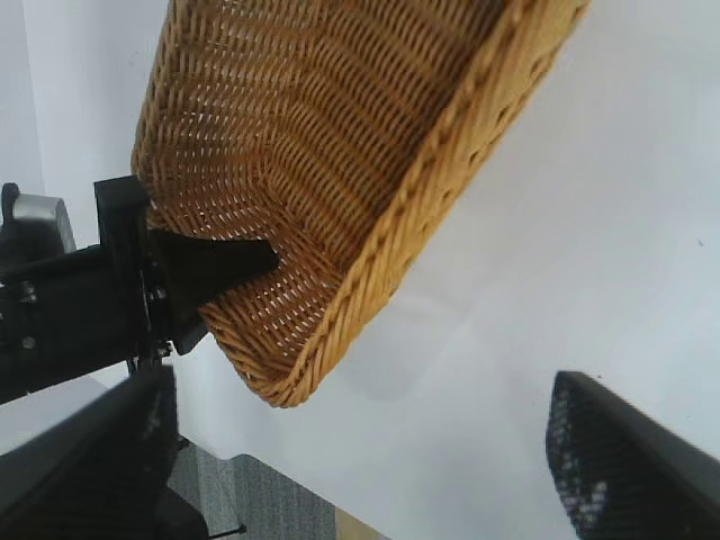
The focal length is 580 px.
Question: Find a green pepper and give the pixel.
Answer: not in the image

Question: Locate any basket wall with one point.
Answer: (428, 191)

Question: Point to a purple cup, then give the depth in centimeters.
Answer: purple cup not found

